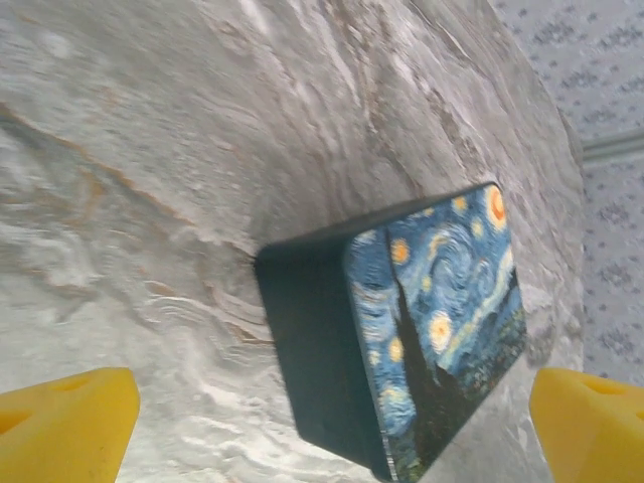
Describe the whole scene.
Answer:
A dark box decorated with a swirling blue and yellow night sky rests on a grey and brown marbled surface. Yellow gripper fingers poke in at the lower left and lower right. Beyond the curved edge of the surface, a pale grey area with a darker floral pattern can be seen.
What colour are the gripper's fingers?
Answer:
Bright yellow.
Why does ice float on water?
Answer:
Ice is less dense than liquid water.
Depth to the box near 432,322, please. In centimeters, please. Format: JSON
Answer:
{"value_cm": 21.0}
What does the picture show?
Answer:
A dark box with a Starry Night-style painting on its top sits on a marbled surface between two yellow gripper fingers.
